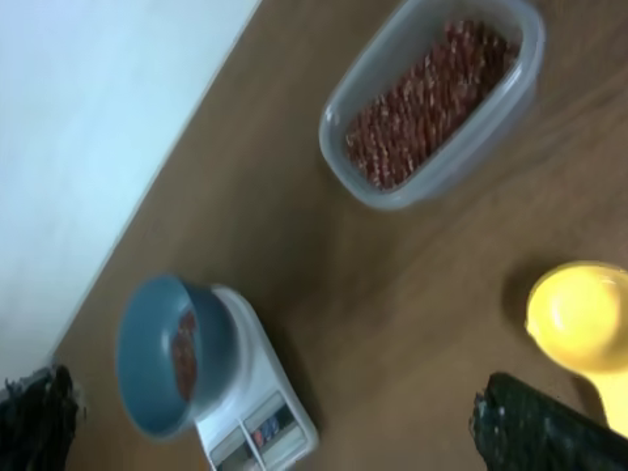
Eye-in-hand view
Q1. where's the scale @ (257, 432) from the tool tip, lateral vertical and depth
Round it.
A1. left by 3 centimeters, down by 30 centimeters, forward by 24 centimeters

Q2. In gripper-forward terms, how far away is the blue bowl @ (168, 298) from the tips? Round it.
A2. 35 centimeters

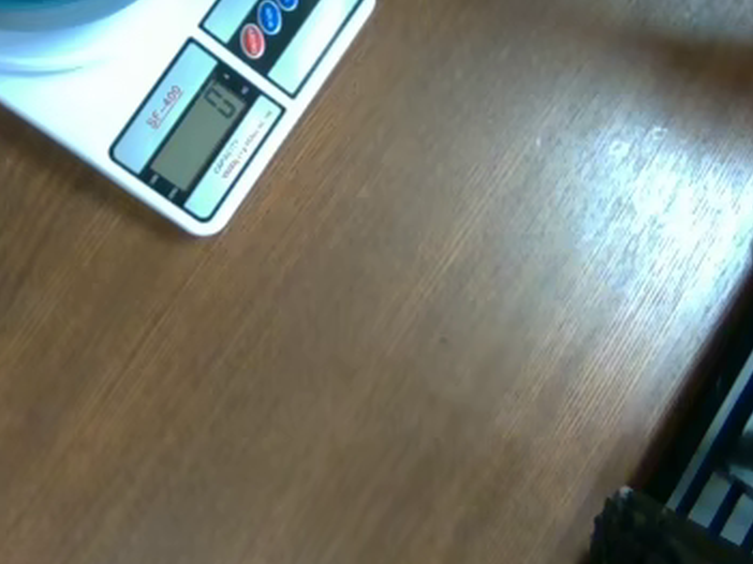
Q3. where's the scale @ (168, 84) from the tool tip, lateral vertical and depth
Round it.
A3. left by 5 centimeters, up by 1 centimeter, forward by 25 centimeters

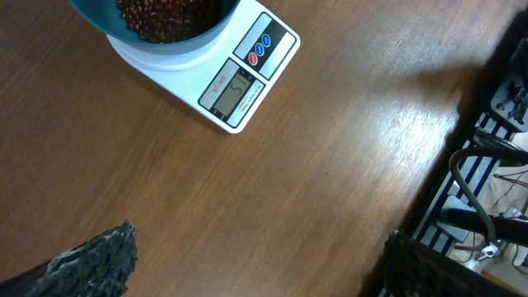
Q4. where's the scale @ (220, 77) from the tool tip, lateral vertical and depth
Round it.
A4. left by 5 centimeters, up by 1 centimeter, forward by 25 centimeters

